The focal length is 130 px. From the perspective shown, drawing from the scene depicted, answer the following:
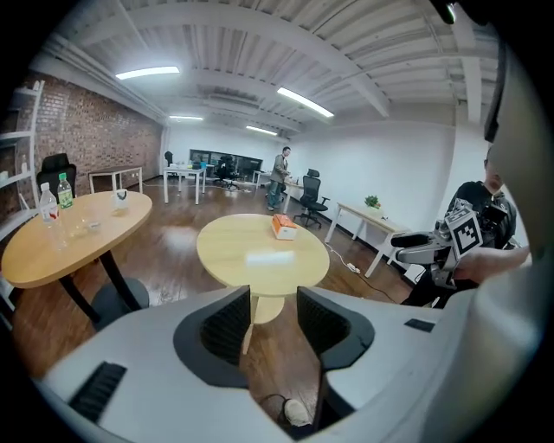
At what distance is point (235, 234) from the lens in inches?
22.54

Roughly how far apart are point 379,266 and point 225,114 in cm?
695.4

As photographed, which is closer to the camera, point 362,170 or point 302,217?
point 362,170

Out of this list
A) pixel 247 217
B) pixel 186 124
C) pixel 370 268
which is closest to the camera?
pixel 247 217

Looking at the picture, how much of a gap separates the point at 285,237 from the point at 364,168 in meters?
2.927

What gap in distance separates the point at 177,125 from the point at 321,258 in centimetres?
673.9

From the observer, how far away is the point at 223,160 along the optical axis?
14.999 ft

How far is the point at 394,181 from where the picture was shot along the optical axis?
6.140 feet

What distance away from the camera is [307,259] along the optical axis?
509 mm

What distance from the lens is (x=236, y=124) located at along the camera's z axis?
4.637 metres

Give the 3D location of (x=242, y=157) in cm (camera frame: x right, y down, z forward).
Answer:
(-146.4, -288.2, 539.5)

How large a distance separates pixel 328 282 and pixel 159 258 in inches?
73.29

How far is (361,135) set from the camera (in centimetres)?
236.4

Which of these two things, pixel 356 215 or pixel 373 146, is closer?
pixel 356 215

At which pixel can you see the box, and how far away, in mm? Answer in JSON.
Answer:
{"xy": [283, 227], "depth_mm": 586}

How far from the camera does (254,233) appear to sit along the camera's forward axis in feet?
2.032

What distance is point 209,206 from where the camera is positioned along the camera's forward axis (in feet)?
8.807

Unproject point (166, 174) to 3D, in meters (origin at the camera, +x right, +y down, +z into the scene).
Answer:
(-2.244, -0.990, 2.142)
